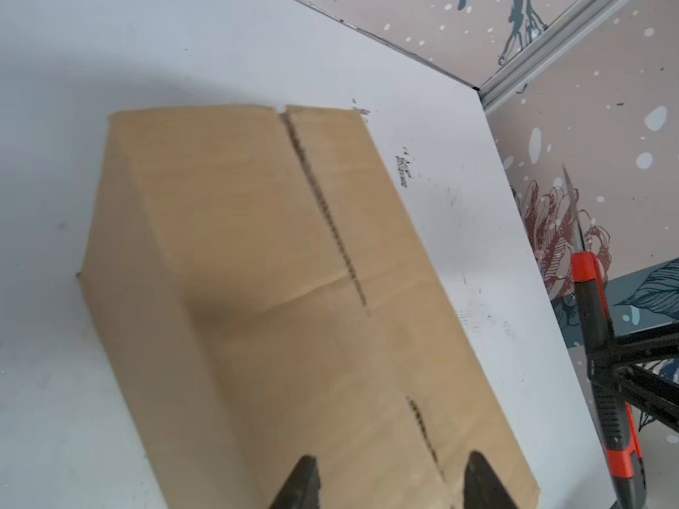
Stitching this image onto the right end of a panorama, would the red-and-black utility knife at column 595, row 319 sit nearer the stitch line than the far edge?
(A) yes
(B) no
B
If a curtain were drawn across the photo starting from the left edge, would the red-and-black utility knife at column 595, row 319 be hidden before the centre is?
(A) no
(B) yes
A
